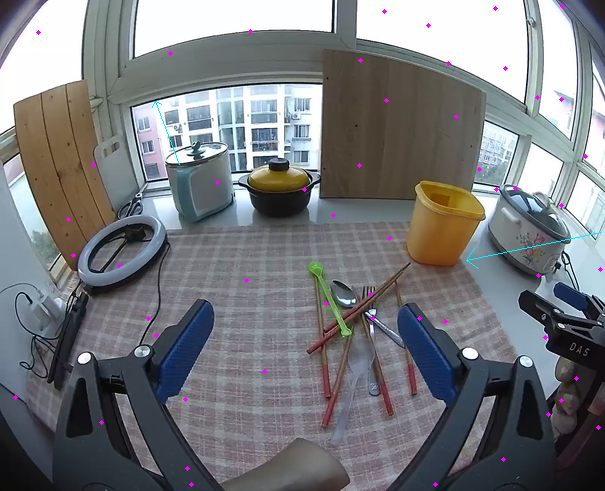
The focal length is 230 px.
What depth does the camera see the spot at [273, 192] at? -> 51.0 cm
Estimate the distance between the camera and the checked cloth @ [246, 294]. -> 37.2 cm
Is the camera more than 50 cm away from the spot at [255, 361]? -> nope
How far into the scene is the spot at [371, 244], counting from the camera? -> 48.5 cm
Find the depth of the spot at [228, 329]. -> 31.8 cm
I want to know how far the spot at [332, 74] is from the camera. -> 46.6 cm
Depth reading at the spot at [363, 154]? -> 58.2 cm
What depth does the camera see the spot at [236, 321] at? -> 33.0 cm
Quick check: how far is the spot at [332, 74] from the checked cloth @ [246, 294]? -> 53.2 cm
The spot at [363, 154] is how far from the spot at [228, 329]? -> 52.6 cm
